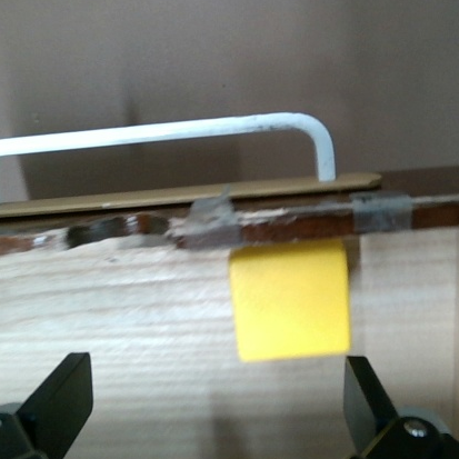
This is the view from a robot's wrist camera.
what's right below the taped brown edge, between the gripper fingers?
a yellow square object
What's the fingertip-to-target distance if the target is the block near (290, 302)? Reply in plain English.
Distance is 3.9 centimetres.
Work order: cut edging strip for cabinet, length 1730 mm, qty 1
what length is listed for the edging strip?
1730 mm
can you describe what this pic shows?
A close-up of a light wood surface with a yellow square near a worn, taped brown edge, a bent whitish bar above it and two black gripper fingers at the bottom.
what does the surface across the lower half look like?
pale wood grain
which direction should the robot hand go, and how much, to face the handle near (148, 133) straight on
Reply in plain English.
You'd go 3.2 centimetres to the left and 8.9 centimetres up.
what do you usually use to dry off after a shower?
a towel
